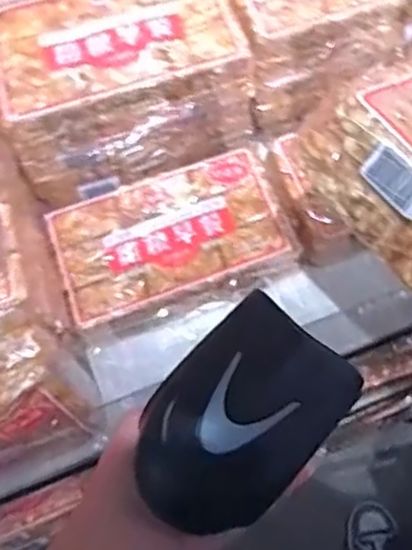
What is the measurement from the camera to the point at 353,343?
27.55 inches

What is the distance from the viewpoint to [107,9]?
0.672 meters

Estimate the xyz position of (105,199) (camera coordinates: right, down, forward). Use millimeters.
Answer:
(-100, -78, 726)

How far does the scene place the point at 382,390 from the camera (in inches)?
38.65

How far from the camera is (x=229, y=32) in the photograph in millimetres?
636

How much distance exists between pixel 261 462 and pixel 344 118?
7.50 inches

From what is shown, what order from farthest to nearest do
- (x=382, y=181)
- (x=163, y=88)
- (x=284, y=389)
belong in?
(x=163, y=88), (x=382, y=181), (x=284, y=389)

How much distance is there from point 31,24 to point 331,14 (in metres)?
0.282

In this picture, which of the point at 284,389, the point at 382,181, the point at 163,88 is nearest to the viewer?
the point at 284,389

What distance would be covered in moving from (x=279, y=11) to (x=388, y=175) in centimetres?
34.4

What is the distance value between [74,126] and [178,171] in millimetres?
129

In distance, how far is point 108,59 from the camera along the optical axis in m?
0.640

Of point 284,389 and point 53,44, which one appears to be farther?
point 53,44

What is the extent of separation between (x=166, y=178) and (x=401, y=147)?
40.3cm

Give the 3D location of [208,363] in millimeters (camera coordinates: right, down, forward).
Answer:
(3, 38, 298)

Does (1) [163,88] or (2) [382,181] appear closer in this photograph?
(2) [382,181]

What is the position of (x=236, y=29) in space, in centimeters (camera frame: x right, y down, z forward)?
(3.1, -23.2, 63.8)

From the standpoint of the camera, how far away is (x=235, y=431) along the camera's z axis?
28.4cm

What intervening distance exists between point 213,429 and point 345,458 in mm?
1221

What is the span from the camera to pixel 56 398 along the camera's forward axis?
0.590 metres

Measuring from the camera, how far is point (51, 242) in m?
0.705

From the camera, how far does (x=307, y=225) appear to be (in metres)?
0.685
